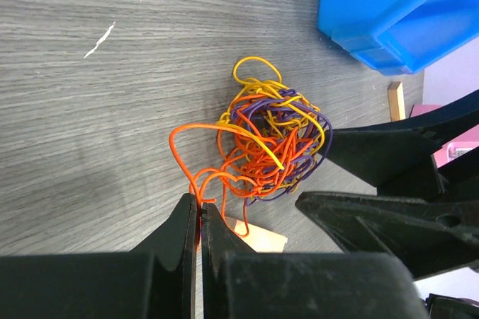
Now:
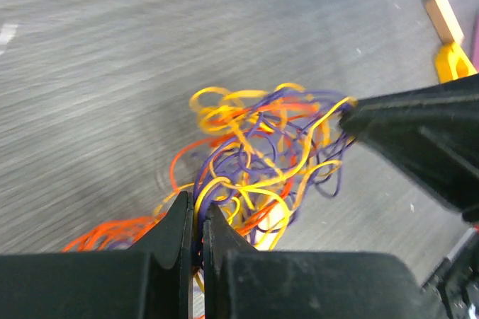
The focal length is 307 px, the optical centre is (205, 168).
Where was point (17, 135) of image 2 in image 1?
[91, 141]
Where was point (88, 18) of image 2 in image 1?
[175, 38]
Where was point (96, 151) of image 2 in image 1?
[154, 169]
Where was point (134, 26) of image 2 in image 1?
[208, 56]
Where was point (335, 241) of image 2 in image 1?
hidden
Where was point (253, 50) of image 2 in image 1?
hidden
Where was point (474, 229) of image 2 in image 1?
hidden
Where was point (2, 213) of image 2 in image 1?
[59, 221]
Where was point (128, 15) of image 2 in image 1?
[206, 45]
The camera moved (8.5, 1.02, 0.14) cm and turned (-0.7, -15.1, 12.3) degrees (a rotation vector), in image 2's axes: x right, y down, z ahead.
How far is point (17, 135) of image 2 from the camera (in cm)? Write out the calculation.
Same point in image 1: (91, 141)
Lens distortion: small
Corrected for the turn = (91, 141) rotated by (0.7, 15.1, -12.3) degrees = (173, 154)
Disparity in x = 173 − 17 = 156 px
Pixels from centre = 173 − 205 = -32 px
Depth = (focal length × move right − pixels from centre × move ahead) ÷ disparity = (307 × 8.5 − (-32) × 0.14) ÷ 156 = (2609.5 − (-4.48)) ÷ 156 = 2613.98 ÷ 156 = 16.8 cm
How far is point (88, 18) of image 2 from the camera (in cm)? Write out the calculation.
Same point in image 1: (175, 38)
Lens distortion: small
Corrected for the turn = (175, 38) rotated by (0.7, 15.1, -12.3) degrees = (228, 35)
Disparity in x = 228 − 88 = 140 px
Pixels from centre = 228 − 205 = 23 px
Depth = (focal length × move right − pixels from centre × move ahead) ÷ disparity = (307 × 8.5 − 23 × 0.14) ÷ 140 = (2609.5 − 3.22) ÷ 140 = 2606.28 ÷ 140 = 18.6 cm
